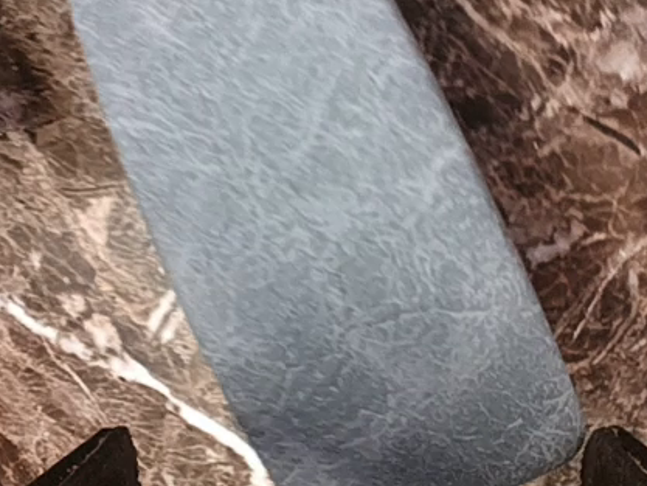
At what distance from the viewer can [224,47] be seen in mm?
99

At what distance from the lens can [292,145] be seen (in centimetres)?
9.8

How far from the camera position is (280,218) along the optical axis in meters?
0.099

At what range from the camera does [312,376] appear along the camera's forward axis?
0.332 feet

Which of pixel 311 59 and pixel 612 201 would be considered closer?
pixel 311 59

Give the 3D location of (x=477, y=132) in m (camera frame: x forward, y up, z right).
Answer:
(0.122, 0.026, 0.037)

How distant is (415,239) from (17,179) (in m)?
0.134

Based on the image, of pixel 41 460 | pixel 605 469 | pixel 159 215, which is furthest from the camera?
pixel 41 460

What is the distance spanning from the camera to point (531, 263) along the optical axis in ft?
0.401

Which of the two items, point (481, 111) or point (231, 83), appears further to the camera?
point (481, 111)

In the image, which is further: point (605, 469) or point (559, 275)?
point (559, 275)

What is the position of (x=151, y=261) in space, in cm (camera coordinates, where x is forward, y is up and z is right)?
(14.6, -0.6, -4.9)

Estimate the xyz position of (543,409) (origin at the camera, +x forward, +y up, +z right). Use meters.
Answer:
(0.092, -0.032, 0.041)

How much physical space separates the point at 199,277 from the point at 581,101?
3.80 inches

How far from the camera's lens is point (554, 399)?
0.091m

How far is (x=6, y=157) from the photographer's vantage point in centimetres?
15.6

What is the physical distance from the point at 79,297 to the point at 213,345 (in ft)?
0.235

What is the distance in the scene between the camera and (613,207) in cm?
11.6

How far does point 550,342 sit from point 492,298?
0.047ft

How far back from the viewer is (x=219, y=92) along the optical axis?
0.100 metres

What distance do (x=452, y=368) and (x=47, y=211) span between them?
0.426 ft

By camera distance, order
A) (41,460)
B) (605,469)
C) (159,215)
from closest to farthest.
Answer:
1. (605,469)
2. (159,215)
3. (41,460)

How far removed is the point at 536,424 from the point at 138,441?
120 mm
